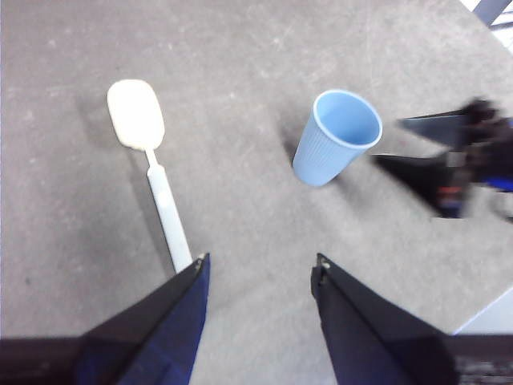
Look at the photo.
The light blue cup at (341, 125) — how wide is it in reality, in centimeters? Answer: Roughly 7.2 centimeters.
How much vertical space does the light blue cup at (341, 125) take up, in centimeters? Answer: Roughly 11.7 centimeters.
